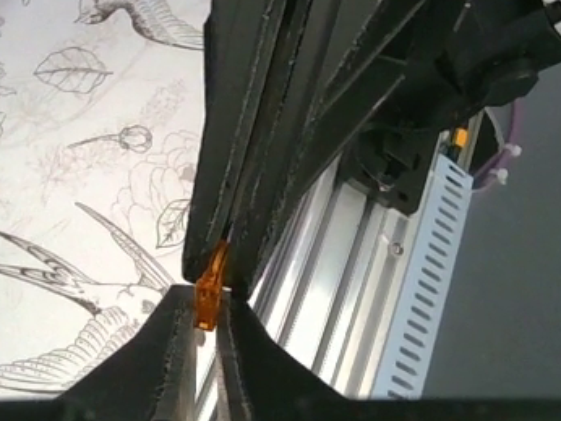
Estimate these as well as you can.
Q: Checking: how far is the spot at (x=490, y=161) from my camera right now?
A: 55.6 cm.
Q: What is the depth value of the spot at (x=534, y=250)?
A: 55.2 cm.
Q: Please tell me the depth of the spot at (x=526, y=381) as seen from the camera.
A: 50.6 cm.
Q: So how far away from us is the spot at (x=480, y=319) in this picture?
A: 50.1 cm.
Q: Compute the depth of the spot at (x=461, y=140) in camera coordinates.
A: 54.9 cm.
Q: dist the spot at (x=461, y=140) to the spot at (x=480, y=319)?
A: 15.0 cm.
